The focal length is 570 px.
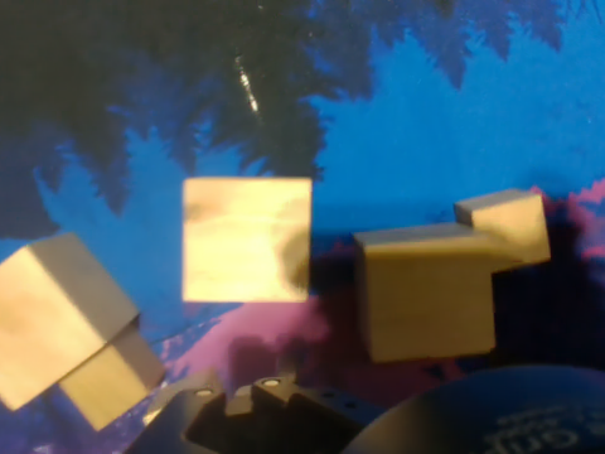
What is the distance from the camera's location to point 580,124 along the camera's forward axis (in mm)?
272

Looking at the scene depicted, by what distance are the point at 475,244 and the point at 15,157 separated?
0.211 metres

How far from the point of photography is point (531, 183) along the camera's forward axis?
275mm

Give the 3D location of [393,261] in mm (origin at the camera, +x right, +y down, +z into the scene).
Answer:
(37, 14, 229)

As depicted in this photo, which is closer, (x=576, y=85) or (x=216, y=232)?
(x=216, y=232)

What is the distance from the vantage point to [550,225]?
10.91 inches

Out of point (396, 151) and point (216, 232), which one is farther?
point (396, 151)

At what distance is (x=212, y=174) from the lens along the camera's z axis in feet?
0.888

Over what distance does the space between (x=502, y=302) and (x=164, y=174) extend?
0.175 m

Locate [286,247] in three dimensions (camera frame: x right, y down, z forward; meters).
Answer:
(-0.006, 0.008, 0.227)

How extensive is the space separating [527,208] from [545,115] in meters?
0.054

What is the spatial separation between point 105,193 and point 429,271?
0.154 m

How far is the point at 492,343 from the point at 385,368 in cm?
6.6

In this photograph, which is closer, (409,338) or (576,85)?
(409,338)

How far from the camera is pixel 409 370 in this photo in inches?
11.14

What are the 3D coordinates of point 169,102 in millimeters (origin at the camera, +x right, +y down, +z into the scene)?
(-62, -58, 266)

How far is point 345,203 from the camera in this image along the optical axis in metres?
0.274

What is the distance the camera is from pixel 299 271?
0.228 metres

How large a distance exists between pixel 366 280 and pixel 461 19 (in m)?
0.132

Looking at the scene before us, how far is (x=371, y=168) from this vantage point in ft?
0.893

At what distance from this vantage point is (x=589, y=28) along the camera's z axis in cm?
26.8
